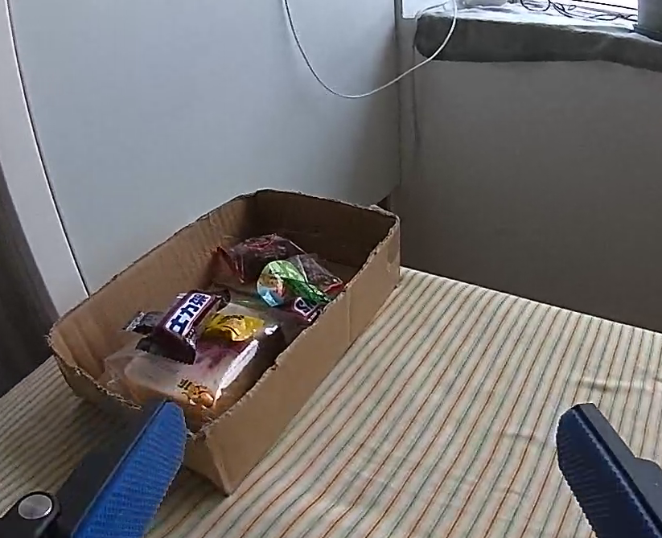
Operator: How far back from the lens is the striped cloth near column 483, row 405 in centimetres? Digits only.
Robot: 31.3
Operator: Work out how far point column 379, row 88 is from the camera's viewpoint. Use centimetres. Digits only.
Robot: 77.6
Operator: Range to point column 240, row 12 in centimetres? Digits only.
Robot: 49.4
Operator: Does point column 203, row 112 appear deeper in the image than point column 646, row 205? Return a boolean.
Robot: false
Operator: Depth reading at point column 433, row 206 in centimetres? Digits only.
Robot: 90.1
